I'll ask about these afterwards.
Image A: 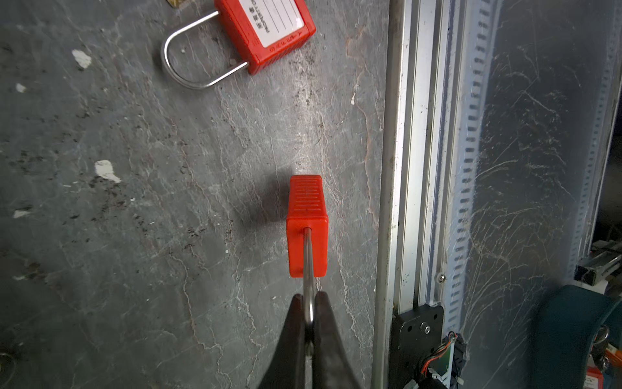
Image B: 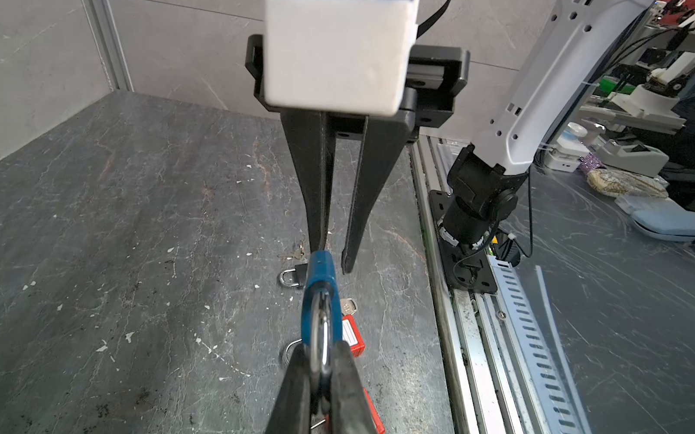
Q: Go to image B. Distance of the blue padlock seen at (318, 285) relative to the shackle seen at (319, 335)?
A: 0.8 inches
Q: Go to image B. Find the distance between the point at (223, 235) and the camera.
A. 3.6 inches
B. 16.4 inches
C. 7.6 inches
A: B. 16.4 inches
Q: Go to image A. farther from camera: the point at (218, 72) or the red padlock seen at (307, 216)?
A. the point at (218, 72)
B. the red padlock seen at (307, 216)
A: A. the point at (218, 72)
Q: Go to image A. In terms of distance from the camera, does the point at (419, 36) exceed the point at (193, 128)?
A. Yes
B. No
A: A. Yes
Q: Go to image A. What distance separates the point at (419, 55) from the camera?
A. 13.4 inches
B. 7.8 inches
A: B. 7.8 inches
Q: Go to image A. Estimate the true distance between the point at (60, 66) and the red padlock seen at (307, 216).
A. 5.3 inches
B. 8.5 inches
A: A. 5.3 inches
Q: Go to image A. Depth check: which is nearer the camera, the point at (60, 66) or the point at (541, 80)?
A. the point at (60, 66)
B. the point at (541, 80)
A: A. the point at (60, 66)
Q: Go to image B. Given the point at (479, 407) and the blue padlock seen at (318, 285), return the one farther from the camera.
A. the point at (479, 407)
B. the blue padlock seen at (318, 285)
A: A. the point at (479, 407)
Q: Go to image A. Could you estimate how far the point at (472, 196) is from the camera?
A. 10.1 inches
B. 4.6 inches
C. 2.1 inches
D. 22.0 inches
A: A. 10.1 inches
